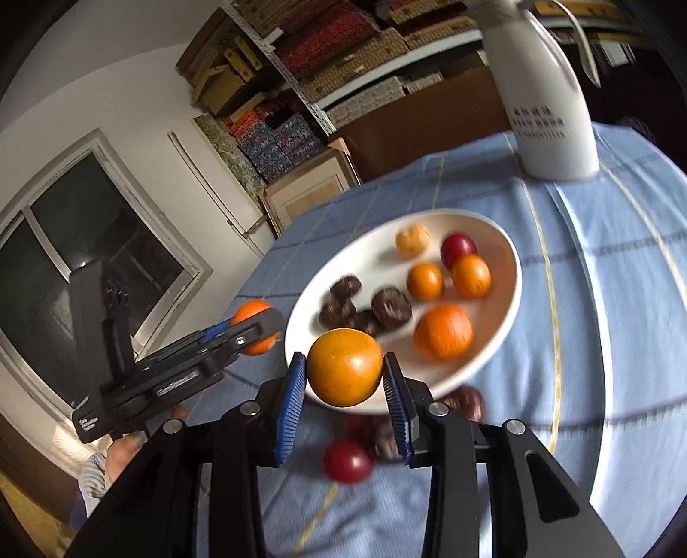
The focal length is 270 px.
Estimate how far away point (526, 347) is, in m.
0.169
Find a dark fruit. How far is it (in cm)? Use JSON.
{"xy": [347, 462], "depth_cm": 15.4}
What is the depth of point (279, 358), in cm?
34.0
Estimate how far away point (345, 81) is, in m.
0.893
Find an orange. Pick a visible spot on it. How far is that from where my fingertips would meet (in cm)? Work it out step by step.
Where the fingertips would meet: pixel (348, 365), depth ≈ 12.9 cm
Orange: pixel (344, 359), depth ≈ 10.9 cm
Ahead = object depth - fingertip depth = 10.9 - 12.9 = -2.0 cm
Right of the fingertips ≈ -0.2 cm
Down from the fingertips ≈ -0.8 cm
Total distance = √(ahead² + right² + down²) = √((-2.0)² + (-0.2)² + (-0.8)²) = 2.2 cm
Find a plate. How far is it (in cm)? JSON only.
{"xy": [373, 258], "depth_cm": 35.6}
